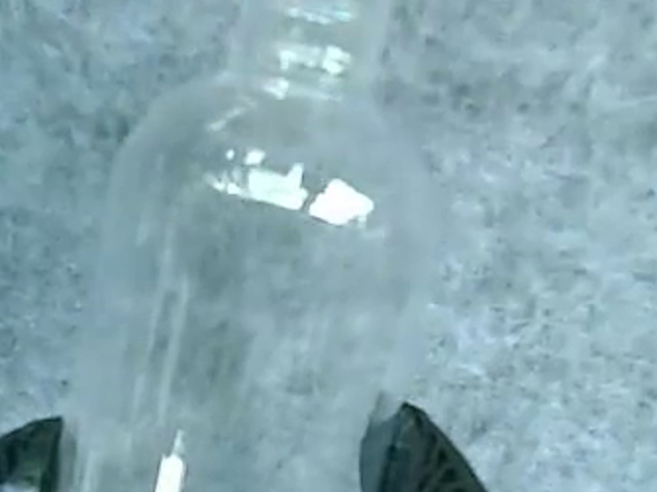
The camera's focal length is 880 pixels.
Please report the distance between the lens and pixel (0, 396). 13.6 centimetres
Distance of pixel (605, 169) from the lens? 14.5 centimetres
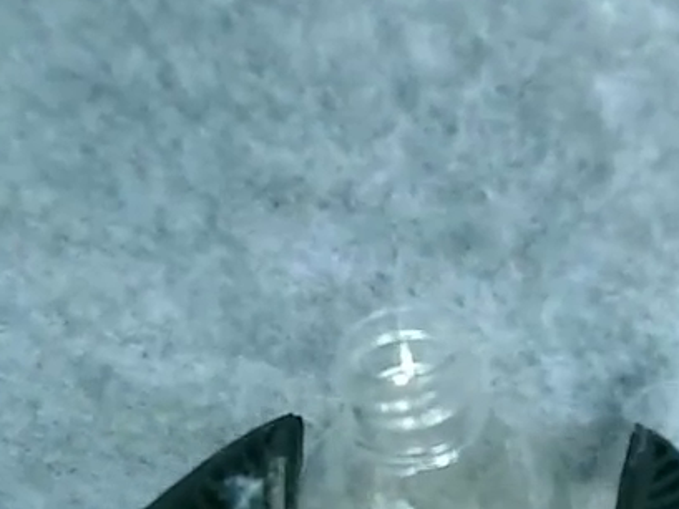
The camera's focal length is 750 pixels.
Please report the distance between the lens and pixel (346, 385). 12.3 centimetres
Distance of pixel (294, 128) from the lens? 10.7 centimetres
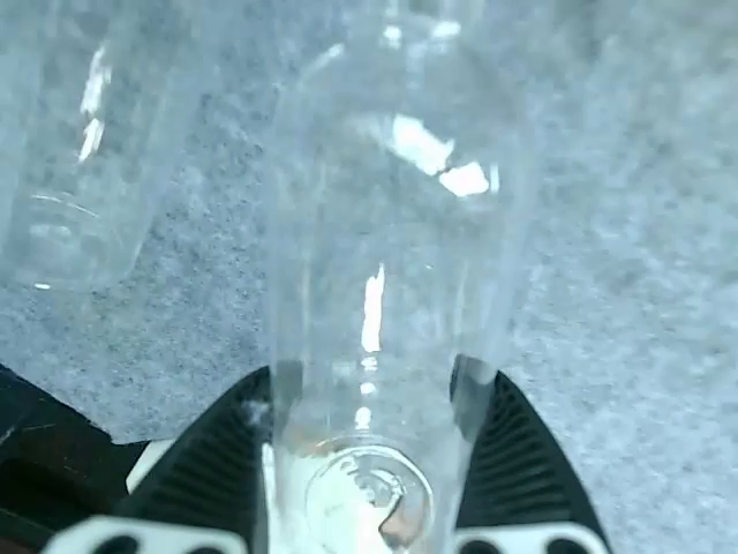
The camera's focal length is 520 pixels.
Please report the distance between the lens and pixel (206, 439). 9.2 centimetres
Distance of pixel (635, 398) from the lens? 18.3 centimetres
